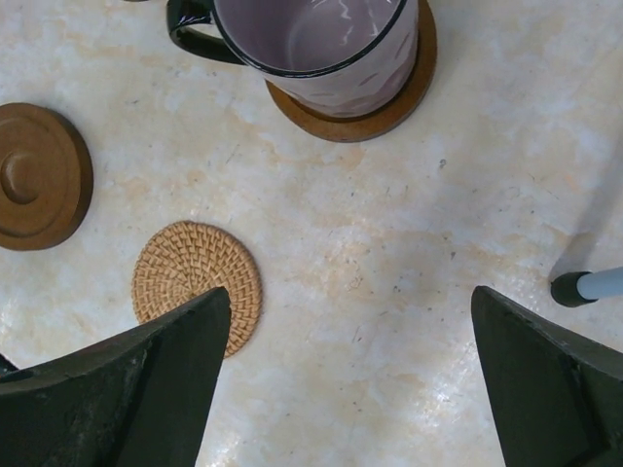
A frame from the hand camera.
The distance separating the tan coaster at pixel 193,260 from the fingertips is 17.9 cm.
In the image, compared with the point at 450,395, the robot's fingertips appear higher.
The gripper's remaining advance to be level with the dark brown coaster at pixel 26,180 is 15.4 cm.
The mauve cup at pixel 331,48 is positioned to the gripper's left.
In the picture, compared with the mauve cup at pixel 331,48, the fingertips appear lower.
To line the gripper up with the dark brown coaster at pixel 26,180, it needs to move 24.7 cm left.
